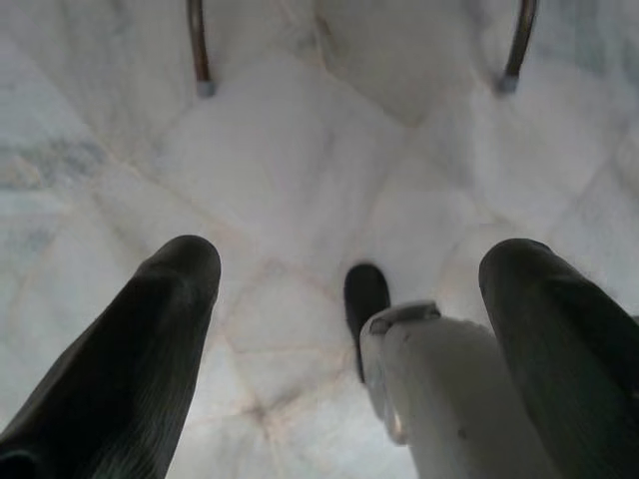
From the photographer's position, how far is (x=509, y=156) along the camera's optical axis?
601 mm

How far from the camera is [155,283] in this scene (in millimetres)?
76

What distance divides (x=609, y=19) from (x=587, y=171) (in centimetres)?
23.1

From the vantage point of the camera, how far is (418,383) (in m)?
0.192

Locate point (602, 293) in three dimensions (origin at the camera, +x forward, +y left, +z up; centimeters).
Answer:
(7.3, -5.1, -1.0)

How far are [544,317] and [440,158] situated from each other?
56.1 centimetres

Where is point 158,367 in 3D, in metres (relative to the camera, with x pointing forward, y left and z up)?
(0.065, 0.027, -0.021)

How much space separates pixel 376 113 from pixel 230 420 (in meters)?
0.517

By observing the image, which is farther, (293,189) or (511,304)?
(293,189)

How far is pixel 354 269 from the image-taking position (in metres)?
0.603

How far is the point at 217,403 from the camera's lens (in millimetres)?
609

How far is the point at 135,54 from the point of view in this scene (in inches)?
23.82

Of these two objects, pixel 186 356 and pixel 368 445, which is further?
pixel 368 445

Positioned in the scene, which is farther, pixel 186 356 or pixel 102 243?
pixel 102 243

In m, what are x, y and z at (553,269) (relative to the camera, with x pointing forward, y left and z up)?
(0.082, -0.047, -0.006)

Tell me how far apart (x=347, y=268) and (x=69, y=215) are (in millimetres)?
436

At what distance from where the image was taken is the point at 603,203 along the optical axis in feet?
1.976

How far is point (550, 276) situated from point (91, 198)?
2.194 feet

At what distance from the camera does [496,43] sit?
0.599m

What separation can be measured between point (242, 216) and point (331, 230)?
13.7 centimetres

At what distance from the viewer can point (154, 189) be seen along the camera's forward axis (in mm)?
607
